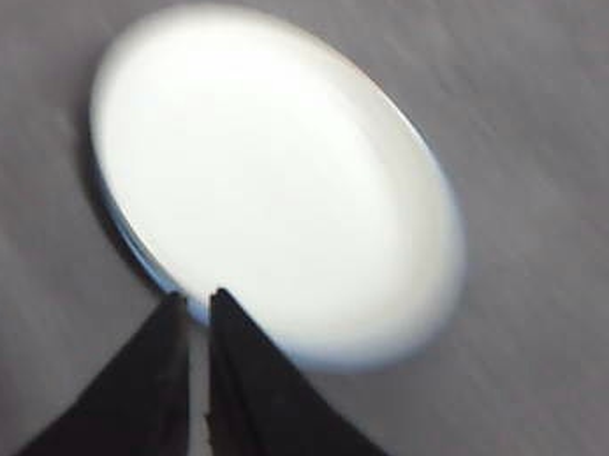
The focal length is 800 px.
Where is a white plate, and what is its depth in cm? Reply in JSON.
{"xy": [266, 175], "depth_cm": 45.5}
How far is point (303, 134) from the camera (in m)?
0.476
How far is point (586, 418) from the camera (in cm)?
41.8
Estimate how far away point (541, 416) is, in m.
0.411
